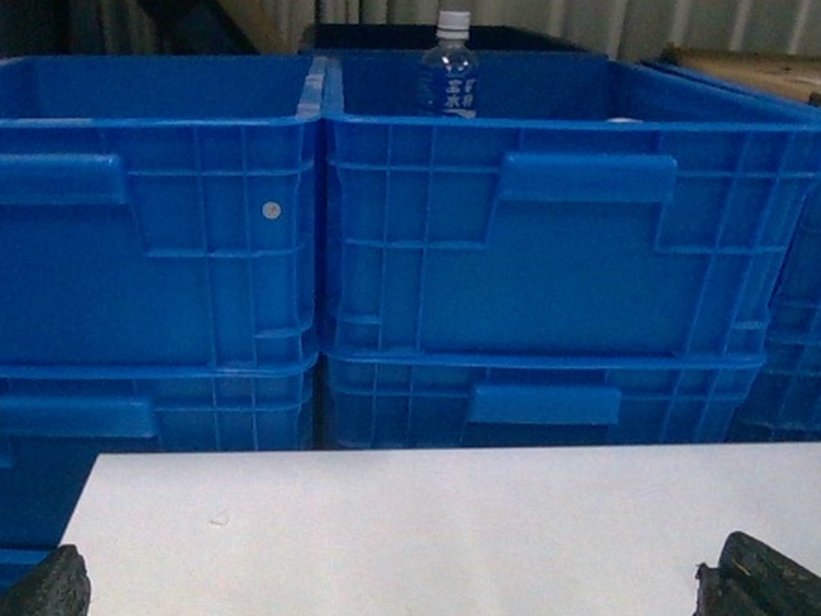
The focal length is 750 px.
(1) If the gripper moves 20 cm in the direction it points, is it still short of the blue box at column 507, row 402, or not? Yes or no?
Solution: yes
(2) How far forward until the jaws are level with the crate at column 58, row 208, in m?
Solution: 0.356
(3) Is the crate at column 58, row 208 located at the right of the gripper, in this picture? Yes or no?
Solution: no
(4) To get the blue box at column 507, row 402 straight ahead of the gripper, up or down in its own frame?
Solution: down
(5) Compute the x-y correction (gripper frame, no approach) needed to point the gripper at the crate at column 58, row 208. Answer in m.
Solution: 0.165 to the left and 0.050 down
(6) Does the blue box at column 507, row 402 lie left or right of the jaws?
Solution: right
